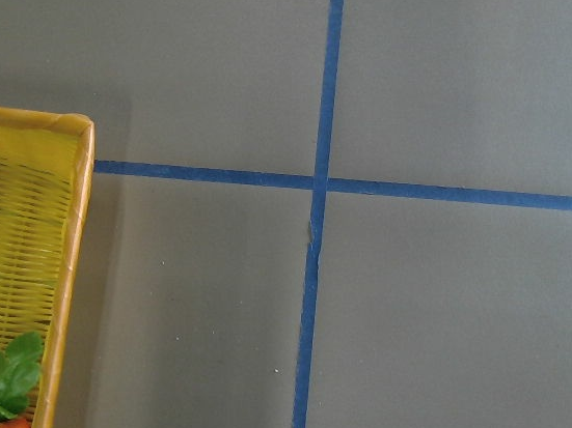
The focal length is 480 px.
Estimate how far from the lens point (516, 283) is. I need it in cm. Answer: 34.5 cm
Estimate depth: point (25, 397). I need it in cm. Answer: 33.8 cm
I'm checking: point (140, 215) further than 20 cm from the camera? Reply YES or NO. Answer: YES
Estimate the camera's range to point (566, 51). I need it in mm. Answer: 348 mm
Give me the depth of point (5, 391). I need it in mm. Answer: 337 mm
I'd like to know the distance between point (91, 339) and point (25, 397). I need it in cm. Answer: 5.6 cm
